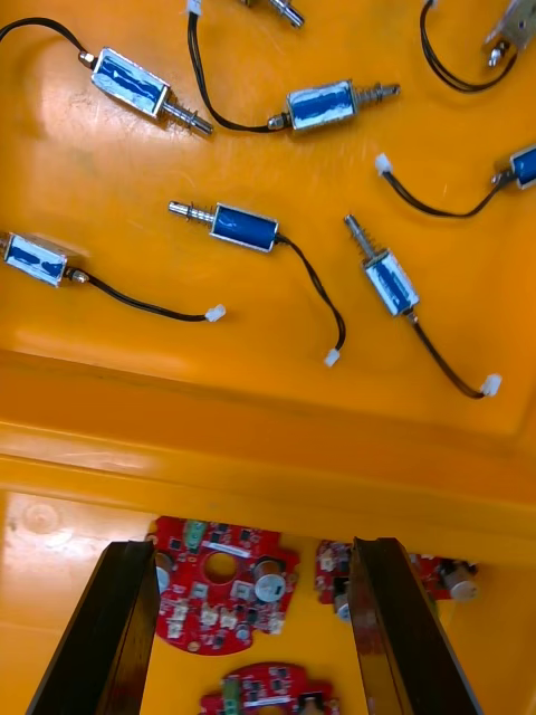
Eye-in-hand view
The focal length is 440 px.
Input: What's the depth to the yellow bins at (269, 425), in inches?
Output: 8 inches
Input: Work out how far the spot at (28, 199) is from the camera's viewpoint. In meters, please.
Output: 0.21 meters
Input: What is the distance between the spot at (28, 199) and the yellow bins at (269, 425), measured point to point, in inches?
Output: 6 inches
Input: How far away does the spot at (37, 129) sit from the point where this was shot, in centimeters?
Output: 20 centimeters
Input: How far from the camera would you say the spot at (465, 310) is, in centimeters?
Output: 23 centimeters
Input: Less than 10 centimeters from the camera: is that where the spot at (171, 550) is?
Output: No
